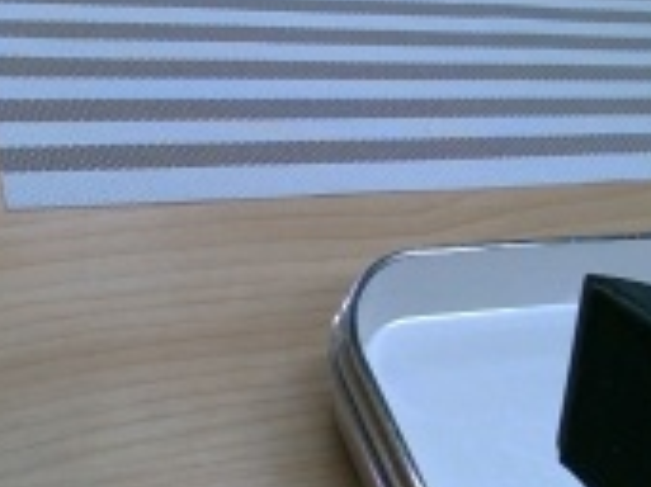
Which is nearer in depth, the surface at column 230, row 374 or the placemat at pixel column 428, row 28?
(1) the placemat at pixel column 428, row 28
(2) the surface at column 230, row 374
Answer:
2
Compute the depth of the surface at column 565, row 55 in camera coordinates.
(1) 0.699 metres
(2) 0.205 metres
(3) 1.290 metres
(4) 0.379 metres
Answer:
4
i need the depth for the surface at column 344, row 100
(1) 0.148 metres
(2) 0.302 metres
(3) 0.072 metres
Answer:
2
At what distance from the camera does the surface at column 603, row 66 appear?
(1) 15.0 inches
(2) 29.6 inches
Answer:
1
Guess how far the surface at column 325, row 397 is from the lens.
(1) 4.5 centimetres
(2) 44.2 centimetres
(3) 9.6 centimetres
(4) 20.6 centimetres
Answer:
4
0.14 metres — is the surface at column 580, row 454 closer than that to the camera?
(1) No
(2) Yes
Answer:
2
